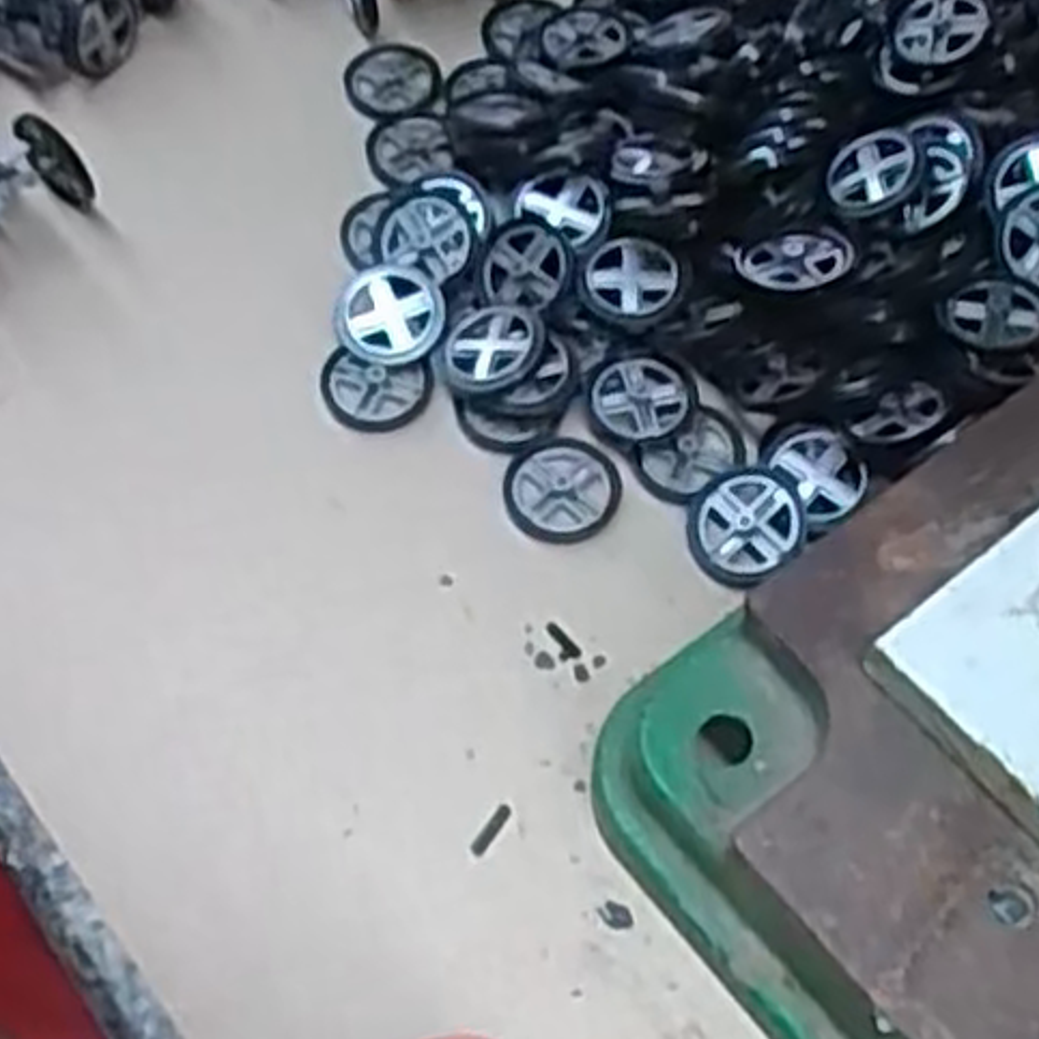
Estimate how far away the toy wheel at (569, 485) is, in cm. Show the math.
Opposite edges: (501, 491), (622, 491)
Physical size: about 2.9 cm
Apparent size = 622 - 501 = 121 px
Focal length: about 1500 px
Distance from the camera = focal length * physical size / apparent size = 1500 * 2.9 / 121 = 36.0 cm
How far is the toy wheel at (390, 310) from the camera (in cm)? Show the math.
Opposite edges: (334, 316), (446, 316)
Physical size: about 2.8 cm
Apparent size = 446 - 334 = 112 px
Distance from the camera = focal length * physical size / apparent size = 1500 * 2.8 / 112 = 37.5 cm
